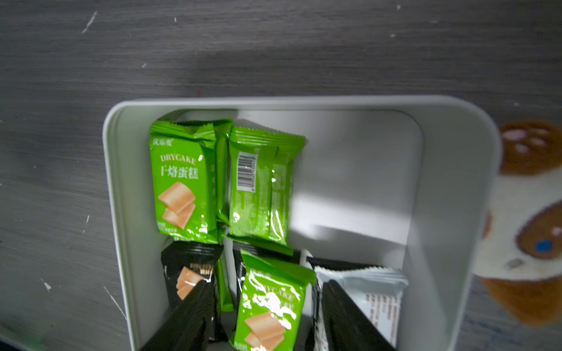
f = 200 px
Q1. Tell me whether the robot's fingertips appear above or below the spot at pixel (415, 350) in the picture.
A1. The robot's fingertips appear above the spot at pixel (415, 350) in the picture.

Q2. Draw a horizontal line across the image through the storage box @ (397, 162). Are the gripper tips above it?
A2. No.

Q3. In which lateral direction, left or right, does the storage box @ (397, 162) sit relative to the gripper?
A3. right

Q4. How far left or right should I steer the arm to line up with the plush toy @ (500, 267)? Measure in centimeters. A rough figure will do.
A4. Maybe 11 centimeters to the right.

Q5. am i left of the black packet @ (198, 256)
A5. no

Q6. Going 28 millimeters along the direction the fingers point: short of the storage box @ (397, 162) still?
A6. yes

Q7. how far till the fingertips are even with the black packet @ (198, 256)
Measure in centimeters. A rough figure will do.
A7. 4 centimeters.

